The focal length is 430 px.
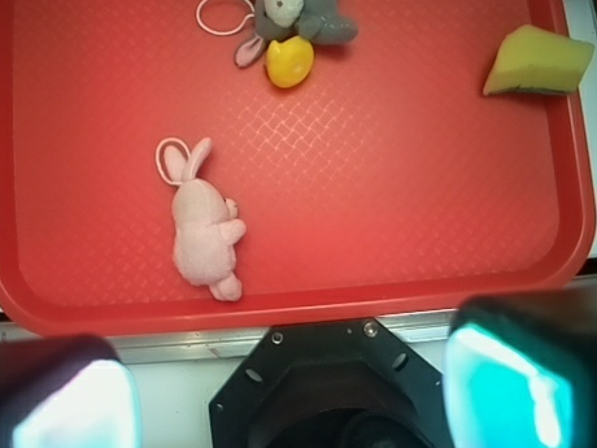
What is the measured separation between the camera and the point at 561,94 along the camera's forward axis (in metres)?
0.274

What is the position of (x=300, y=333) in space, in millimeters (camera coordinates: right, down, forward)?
(1, 69, 272)

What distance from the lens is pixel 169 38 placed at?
29.0 cm

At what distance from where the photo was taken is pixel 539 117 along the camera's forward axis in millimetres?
293

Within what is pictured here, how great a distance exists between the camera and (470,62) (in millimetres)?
293

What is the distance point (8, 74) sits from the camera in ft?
0.937

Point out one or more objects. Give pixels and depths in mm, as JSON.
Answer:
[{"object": "small yellow duck", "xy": [287, 61], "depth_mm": 278}]

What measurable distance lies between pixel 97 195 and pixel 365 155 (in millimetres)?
184

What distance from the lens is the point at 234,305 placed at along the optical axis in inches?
10.95

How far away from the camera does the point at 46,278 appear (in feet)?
0.933

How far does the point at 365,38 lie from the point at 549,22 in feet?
0.429

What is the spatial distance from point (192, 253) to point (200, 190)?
0.131ft

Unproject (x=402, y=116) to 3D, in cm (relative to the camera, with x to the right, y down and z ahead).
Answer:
(7.2, -7.4, 29.1)

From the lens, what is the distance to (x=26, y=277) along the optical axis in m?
0.284

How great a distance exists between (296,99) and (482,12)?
148 millimetres
